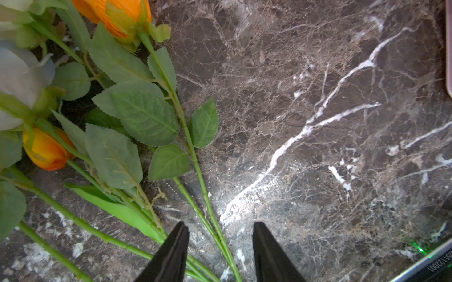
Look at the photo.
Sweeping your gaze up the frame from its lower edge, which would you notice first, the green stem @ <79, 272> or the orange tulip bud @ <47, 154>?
The green stem

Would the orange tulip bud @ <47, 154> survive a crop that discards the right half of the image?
Yes

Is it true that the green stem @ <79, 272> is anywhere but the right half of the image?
Yes

